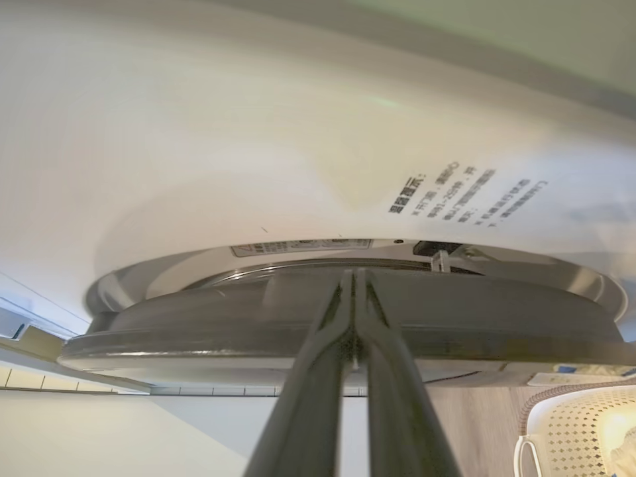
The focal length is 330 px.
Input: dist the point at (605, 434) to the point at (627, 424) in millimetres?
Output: 48 millimetres
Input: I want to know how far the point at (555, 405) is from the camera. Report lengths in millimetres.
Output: 459 millimetres
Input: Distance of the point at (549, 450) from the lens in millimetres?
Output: 463 millimetres
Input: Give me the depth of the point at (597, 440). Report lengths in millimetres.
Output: 454 millimetres
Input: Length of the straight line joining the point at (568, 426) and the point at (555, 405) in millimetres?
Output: 53 millimetres
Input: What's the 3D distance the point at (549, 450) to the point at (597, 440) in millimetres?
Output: 81 millimetres
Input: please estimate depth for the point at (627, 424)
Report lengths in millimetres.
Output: 413 millimetres
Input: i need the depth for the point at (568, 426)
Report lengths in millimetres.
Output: 467 millimetres
